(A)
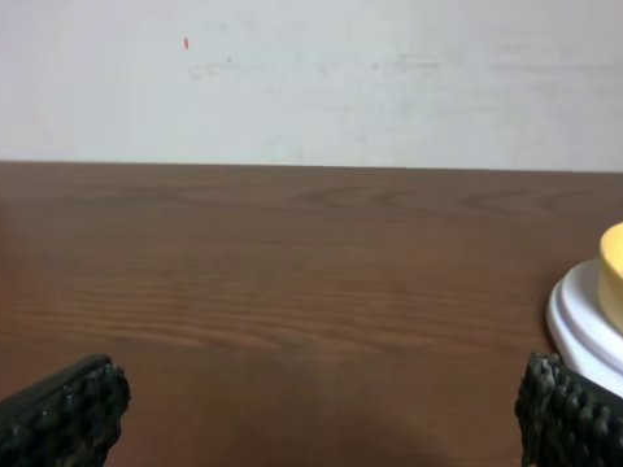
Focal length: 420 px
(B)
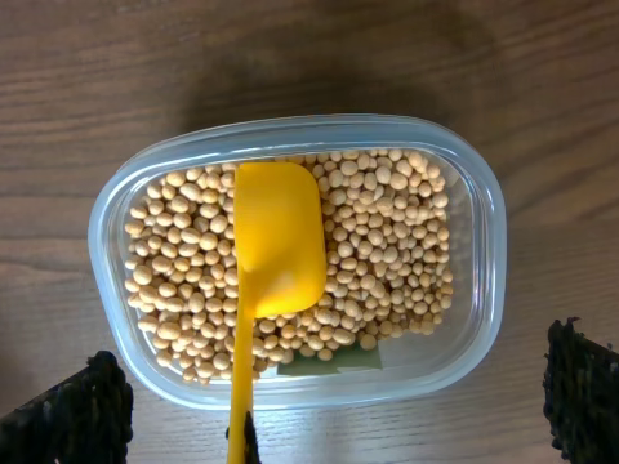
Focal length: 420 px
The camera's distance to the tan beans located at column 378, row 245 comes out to 18.5cm.
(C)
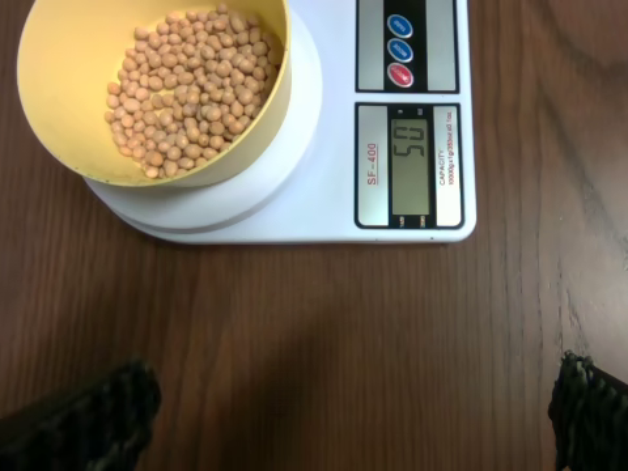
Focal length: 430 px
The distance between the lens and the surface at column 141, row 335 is 24.3cm.
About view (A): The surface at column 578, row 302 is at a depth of 30.0cm.
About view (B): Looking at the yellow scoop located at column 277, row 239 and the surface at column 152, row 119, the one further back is the surface at column 152, row 119.
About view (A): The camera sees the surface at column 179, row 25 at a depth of 50.4cm.
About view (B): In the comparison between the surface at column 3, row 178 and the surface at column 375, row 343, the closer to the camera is the surface at column 375, row 343.
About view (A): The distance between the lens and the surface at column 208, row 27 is 50.5cm.
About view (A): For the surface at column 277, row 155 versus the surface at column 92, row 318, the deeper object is the surface at column 277, row 155.
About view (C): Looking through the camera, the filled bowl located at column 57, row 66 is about 20.3cm away.
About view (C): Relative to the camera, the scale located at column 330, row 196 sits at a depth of 21.5cm.
